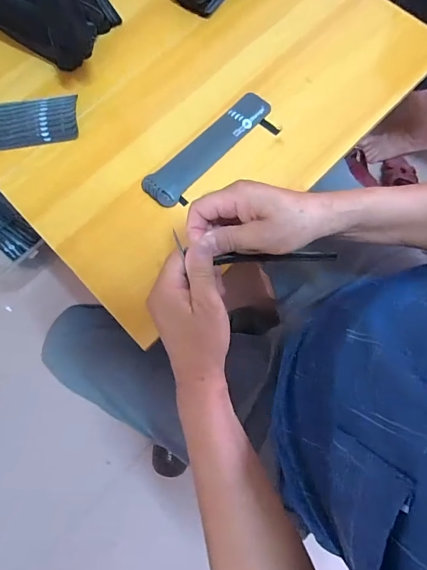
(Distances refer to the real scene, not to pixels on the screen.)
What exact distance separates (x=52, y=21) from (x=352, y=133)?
0.440 meters

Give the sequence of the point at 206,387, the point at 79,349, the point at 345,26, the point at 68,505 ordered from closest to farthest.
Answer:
the point at 206,387 → the point at 79,349 → the point at 345,26 → the point at 68,505

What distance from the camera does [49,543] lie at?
93.2cm

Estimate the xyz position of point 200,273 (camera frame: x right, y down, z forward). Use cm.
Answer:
(-1.1, -1.2, 31.9)

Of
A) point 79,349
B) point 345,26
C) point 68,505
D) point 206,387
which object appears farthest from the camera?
point 68,505

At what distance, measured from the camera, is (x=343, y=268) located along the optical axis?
0.524m

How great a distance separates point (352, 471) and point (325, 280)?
309mm

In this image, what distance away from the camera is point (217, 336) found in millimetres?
319

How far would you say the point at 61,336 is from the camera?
488 millimetres

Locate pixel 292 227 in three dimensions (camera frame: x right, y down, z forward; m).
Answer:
(0.068, -0.052, 0.315)

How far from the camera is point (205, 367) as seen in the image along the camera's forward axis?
31.9 cm

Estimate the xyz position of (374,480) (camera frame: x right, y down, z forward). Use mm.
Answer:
(99, 118, 236)

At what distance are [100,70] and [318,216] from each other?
1.333ft

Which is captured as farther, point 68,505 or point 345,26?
point 68,505

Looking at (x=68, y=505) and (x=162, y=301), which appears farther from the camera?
(x=68, y=505)

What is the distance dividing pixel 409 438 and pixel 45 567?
3.358 ft

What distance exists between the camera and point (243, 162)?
18.49 inches

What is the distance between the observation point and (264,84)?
0.487 meters

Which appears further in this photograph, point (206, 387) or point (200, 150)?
point (200, 150)

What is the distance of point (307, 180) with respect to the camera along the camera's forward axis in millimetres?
470

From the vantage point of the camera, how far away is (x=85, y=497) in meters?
1.004

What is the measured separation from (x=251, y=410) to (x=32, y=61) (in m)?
0.566

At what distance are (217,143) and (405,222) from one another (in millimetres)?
257
